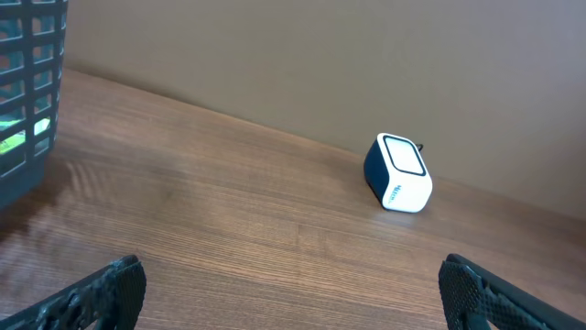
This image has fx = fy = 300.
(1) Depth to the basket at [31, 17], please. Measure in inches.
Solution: 8.5
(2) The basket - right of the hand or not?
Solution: No.
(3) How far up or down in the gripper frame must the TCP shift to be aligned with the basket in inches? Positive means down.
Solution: -2.9
